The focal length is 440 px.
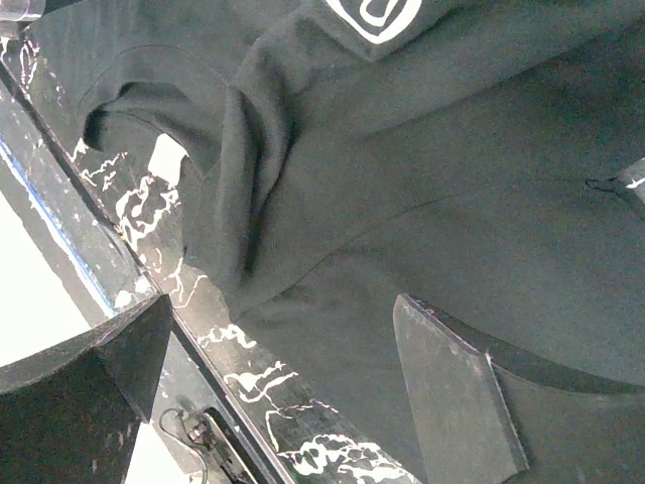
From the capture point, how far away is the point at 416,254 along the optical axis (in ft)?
0.758

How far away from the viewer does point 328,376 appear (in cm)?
29.3

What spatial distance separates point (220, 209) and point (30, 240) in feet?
1.139

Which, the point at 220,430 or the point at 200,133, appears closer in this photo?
the point at 200,133

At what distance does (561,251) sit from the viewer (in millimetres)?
197

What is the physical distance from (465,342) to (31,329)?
0.611 meters

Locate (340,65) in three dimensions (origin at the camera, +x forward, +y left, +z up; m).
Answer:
(0.208, -0.008, 0.084)

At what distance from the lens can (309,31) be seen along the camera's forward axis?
19.3 cm

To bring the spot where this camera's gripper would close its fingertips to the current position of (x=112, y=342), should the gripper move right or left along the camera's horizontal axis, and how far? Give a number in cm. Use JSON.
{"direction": "left", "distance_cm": 3.4}

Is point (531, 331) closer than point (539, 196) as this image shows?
No

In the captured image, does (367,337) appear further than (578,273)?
Yes

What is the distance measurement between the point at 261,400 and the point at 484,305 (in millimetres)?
200

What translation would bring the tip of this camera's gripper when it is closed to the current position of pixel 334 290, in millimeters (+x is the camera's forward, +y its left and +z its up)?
(116, -20, -9)

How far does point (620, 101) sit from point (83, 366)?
192mm

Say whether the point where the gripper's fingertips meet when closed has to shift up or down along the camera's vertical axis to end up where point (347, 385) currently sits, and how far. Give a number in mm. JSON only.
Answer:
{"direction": "down", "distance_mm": 73}

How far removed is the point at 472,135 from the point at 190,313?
25.7 cm

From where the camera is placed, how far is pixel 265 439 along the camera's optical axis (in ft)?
1.168

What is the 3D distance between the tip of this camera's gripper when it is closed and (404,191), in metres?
0.103

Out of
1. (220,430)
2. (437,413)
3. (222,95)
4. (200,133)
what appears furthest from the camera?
(220,430)

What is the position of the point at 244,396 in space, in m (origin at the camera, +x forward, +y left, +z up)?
(0.352, 0.064, -0.127)

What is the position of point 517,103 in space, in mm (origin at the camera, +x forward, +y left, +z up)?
(183, -79, 56)

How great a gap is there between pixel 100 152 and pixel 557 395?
14.62 inches

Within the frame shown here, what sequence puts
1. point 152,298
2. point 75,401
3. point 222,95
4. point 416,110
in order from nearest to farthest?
point 75,401, point 152,298, point 416,110, point 222,95

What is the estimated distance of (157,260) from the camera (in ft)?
1.162

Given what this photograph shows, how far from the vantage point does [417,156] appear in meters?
0.213

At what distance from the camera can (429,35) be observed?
6.93 inches

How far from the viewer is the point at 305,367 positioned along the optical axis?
0.300 meters
